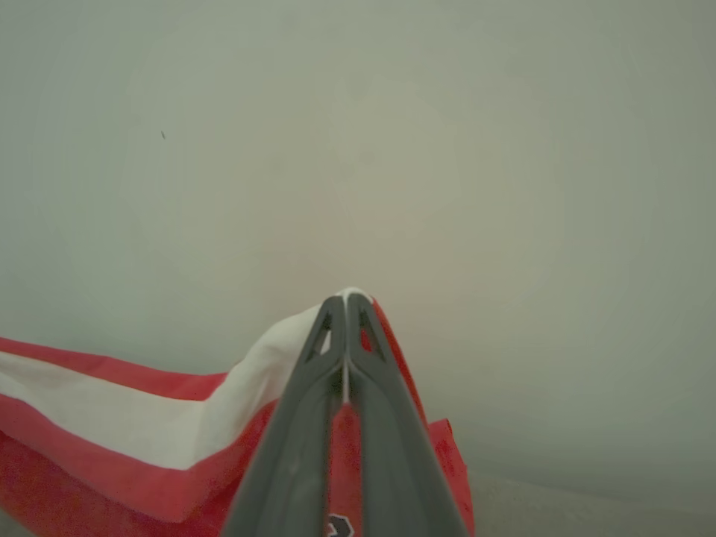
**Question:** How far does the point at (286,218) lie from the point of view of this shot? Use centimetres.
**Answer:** 41.0 centimetres

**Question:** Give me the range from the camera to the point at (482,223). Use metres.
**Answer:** 0.348 metres

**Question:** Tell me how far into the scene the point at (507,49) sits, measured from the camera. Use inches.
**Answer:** 12.1 inches

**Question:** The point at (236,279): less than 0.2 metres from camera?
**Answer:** no

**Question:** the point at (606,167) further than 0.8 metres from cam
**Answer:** no

